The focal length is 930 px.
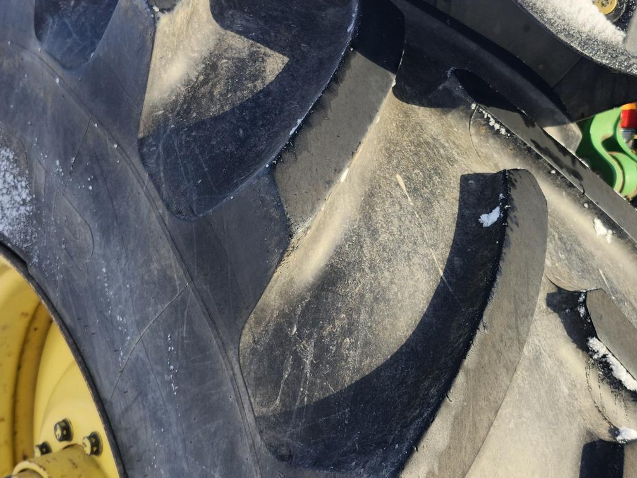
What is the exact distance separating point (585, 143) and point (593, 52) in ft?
1.82

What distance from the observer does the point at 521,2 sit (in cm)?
79

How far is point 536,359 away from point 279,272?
24 cm

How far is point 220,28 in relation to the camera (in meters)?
0.92

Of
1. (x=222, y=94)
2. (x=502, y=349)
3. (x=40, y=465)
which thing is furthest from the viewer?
(x=40, y=465)

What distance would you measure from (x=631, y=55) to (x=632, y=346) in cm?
27

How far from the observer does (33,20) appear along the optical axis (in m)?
1.06

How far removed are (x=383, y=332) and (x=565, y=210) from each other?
0.94ft

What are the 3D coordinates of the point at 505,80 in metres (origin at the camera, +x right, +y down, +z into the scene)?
(0.20, -0.17, 1.02)

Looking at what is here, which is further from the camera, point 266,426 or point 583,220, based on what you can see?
point 583,220

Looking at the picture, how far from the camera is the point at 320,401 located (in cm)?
76

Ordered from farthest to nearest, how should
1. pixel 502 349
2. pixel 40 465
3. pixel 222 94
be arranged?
pixel 40 465, pixel 222 94, pixel 502 349

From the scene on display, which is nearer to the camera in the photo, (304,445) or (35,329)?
(304,445)

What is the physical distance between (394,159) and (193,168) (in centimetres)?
18

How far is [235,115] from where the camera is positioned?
869mm

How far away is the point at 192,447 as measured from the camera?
84 centimetres

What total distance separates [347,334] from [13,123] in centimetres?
52

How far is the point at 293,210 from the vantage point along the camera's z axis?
2.49 ft

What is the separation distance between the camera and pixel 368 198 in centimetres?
82

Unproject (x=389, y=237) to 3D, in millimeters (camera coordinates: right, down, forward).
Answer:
(62, -1, 806)

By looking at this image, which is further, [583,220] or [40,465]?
[40,465]

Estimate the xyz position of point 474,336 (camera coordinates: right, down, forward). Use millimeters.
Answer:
(123, 76, 726)

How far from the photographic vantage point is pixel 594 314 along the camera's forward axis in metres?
0.82
